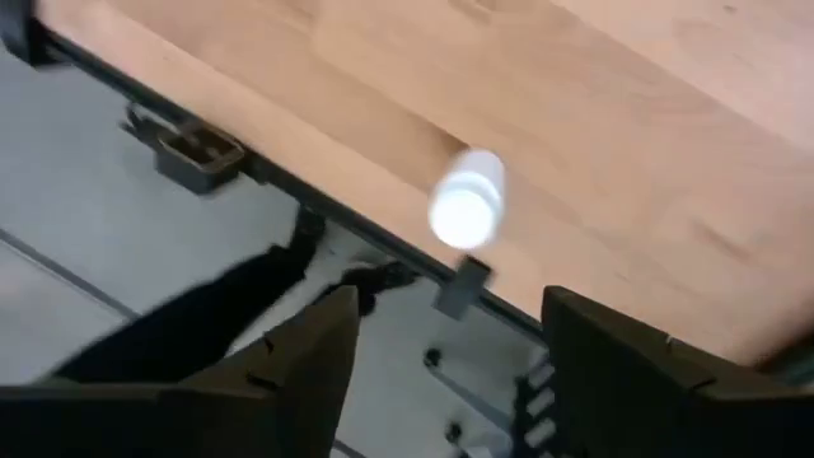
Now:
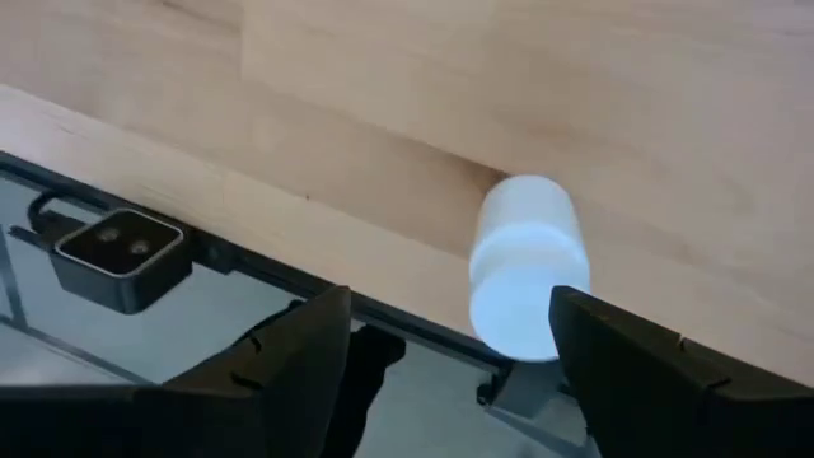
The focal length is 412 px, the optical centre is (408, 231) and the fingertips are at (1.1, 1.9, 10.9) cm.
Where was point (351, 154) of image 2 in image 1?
[369, 114]
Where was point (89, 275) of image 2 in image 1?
[180, 164]
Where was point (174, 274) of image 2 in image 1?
[229, 175]
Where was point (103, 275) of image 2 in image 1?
[191, 166]
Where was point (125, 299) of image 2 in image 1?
[200, 184]
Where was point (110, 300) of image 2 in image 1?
[189, 183]
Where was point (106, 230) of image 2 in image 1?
[191, 138]
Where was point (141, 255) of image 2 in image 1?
[214, 157]
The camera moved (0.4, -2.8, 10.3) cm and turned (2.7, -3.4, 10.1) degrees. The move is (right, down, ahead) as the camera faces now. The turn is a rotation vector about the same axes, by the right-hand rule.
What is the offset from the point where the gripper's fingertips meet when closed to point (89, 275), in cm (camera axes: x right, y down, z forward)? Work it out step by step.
Same point in image 1: (180, 164)
Lens distortion: small
With the camera's turn undone = (180, 164) rotated by (-2.7, 3.4, -10.1) degrees = (206, 223)
Disparity in x = 206 − 89 = 117 px
Pixels from centre = 206 − 408 = -202 px
Depth = (focal length × move right − pixels from centre × move ahead) ÷ disparity = (412 × 0.4 − (-202) × 10.3) ÷ 117 = (164.8 − (-2080.6)) ÷ 117 = 2245.4 ÷ 117 = 19.2 cm
Right of the camera ≈ -15.1 cm
Down from the camera ≈ 2.1 cm
From the fingertips = (right, down, depth) − fingertips = (-15.1, 2.1, 19.2) − (1.1, 1.9, 10.9) = (-16.2, 0.2, 8.3) cm
Between the fingers? no
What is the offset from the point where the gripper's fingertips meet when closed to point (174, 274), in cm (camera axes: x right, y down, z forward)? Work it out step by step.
Same point in image 1: (229, 175)
Lens distortion: small
With the camera's turn undone = (229, 175) rotated by (-2.7, 3.4, -10.1) degrees = (253, 225)
Disparity in x = 253 − 174 = 79 px
Pixels from centre = 253 − 408 = -155 px
Depth = (focal length × move right − pixels from centre × move ahead) ÷ disparity = (412 × 0.4 − (-155) × 10.3) ÷ 79 = (164.8 − (-1596.5)) ÷ 79 = 1761.3 ÷ 79 = 22.3 cm
Right of the camera ≈ -12.8 cm
Down from the camera ≈ 2.4 cm
From the fingertips = (right, down, depth) − fingertips = (-12.8, 2.4, 22.3) − (1.1, 1.9, 10.9) = (-13.9, 0.5, 11.4) cm
Between the fingers? no
